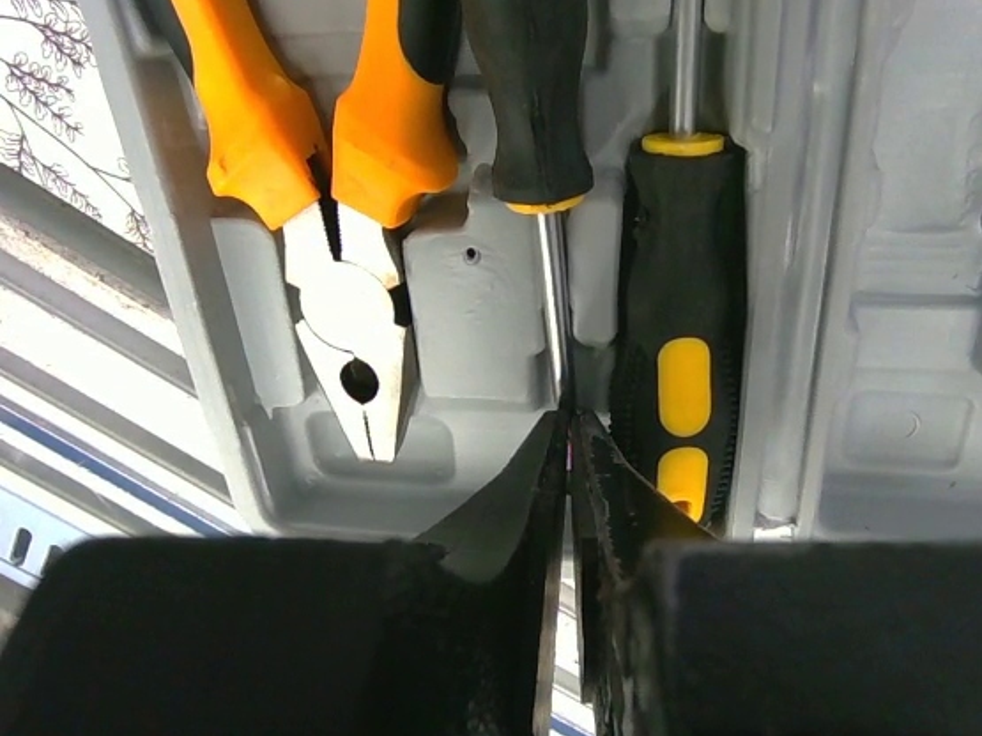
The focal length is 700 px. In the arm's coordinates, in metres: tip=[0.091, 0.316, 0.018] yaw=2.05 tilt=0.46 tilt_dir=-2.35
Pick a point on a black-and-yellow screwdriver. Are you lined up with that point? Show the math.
Black-and-yellow screwdriver: pixel (675, 393)
Spot straight below the gripper: (577, 399)
Gap right in the image ≈ 0.022 m
Gap up in the image ≈ 0.017 m
Image right, in the arm's axes = (cos(yaw), sin(yaw)) = (cos(2.05), sin(2.05)) = (-0.461, 0.887)
Image up, in the arm's axes = (-sin(yaw), cos(yaw)) = (-0.887, -0.461)
Move = gap right * image right + gap up * image up = 0.022 * (-0.461, 0.887) + 0.017 * (-0.887, -0.461) = (-0.025, 0.012) m
Goal = tip + move = (0.091, 0.316) + (-0.025, 0.012) = (0.066, 0.328) m
Distance to move = sqrt((-0.025)^2 + 0.012^2) = 0.028 m
Lined up (within 0.02 m)? 0.028 >= 0.02, so no
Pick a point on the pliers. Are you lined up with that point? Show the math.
Pliers: pixel (337, 199)
Spot straight below the gripper: (577, 399)
Gap right in the image ≈ -0.041 m
Gap up in the image ≈ 0.051 m
Image right, in the arm's axes = (cos(yaw), sin(yaw)) = (cos(2.05), sin(2.05)) = (-0.461, 0.887)
Image up, in the arm's axes = (-sin(yaw), cos(yaw)) = (-0.887, -0.461)
Move = gap right * image right + gap up * image up = -0.041 * (-0.461, 0.887) + 0.051 * (-0.887, -0.461) = (-0.026, -0.060) m
Goal = tip + move = (0.091, 0.316) + (-0.026, -0.060) = (0.065, 0.256) m
Distance to move = sqrt((-0.026)^2 + (-0.060)^2) = 0.065 m
Lined up (within 0.02 m)? 0.065 >= 0.02, so no
